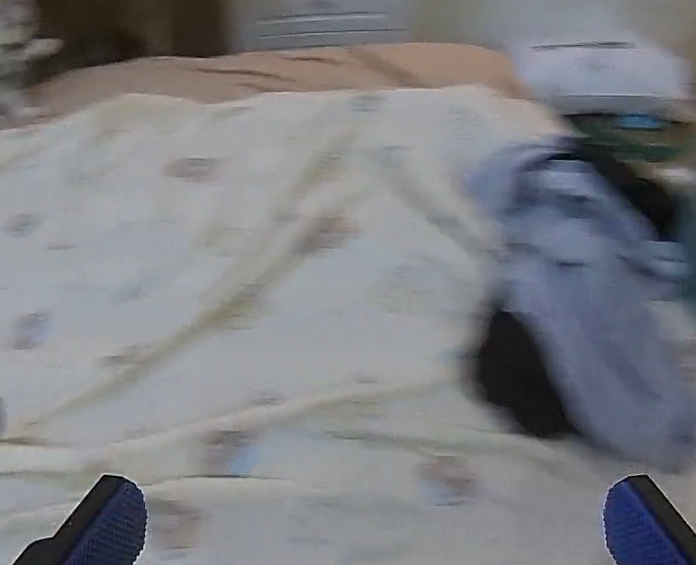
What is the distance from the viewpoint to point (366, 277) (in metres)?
0.628

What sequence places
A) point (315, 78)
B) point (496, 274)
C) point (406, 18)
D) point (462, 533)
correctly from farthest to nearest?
point (406, 18) > point (315, 78) > point (496, 274) > point (462, 533)

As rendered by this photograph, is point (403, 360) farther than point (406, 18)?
No

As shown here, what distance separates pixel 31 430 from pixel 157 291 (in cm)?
22.1

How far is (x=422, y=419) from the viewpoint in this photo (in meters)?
0.519

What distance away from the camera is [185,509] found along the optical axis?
18.62 inches

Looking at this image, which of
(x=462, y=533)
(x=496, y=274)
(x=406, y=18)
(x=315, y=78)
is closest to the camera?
(x=462, y=533)

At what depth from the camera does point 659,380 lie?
446 millimetres

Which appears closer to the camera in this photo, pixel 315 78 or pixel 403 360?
pixel 403 360

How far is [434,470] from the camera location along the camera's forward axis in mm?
488

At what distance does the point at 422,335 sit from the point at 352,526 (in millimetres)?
213

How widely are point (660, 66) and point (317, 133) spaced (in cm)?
133.3

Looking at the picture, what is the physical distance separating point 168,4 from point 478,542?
1413 mm

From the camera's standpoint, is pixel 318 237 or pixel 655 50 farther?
pixel 655 50

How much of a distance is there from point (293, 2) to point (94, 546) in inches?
55.58

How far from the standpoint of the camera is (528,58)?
1508mm

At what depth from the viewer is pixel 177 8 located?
129.8 cm

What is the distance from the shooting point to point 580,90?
1.454 meters

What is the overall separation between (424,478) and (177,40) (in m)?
1.335

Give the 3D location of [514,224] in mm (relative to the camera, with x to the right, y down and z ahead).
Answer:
(186, -67, 604)

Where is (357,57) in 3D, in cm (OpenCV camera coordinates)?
(1.4, -41.7, 97.1)

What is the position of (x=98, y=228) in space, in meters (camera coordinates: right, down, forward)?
(-0.333, -0.076, 0.690)

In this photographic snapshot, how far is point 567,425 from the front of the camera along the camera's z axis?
0.487 meters
